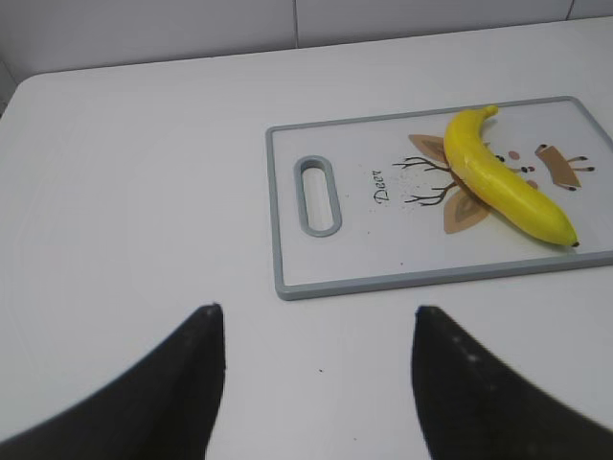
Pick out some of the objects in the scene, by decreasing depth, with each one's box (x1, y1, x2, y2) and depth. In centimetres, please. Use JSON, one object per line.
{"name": "white cutting board", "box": [267, 98, 613, 300], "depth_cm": 43.9}
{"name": "yellow banana", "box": [443, 105, 579, 246], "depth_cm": 40.2}

